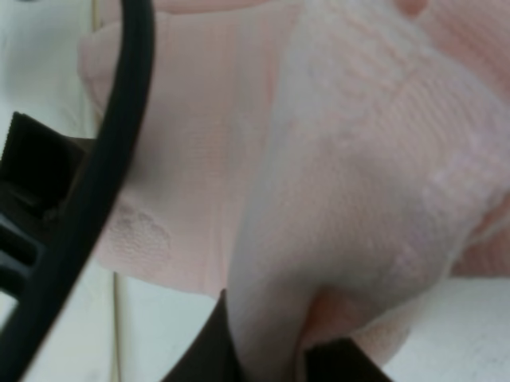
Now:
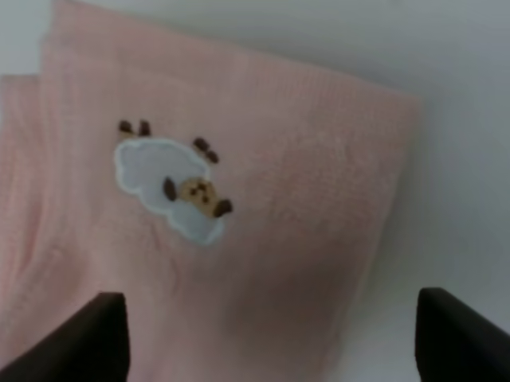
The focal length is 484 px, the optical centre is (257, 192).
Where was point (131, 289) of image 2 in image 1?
[234, 208]
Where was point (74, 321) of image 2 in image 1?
on the gripper
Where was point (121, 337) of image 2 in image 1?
on the gripper
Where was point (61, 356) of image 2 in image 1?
on the gripper
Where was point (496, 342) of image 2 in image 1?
on the gripper
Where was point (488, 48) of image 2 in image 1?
out of view
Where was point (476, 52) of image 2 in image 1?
out of view
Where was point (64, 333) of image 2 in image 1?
on the gripper
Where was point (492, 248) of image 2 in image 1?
out of view
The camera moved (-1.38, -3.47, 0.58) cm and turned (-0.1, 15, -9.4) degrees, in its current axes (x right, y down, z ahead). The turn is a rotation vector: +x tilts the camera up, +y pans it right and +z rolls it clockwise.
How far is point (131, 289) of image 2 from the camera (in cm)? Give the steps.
Match in image 1: (234, 208)
Lens distortion: small
With the camera's turn undone = (234, 208) rotated by (0.1, -15, 9.4) degrees = (101, 193)
Shift in y = 193 - 289 = -96 px
Pixels from centre = 193 - 192 = 1 px
Depth = (focal length × move down - pixels from centre × move ahead) / shift = (484 × (-3.47) - 1 × 0.58) / (-96) = (-1679.48 - 0.58) / (-96) = -1680.06 / (-96) = 17.5 cm
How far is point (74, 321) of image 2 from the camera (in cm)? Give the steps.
Match in image 1: it moves with the camera, so can't triangulate
Depth by eye ≈ 9.9 cm
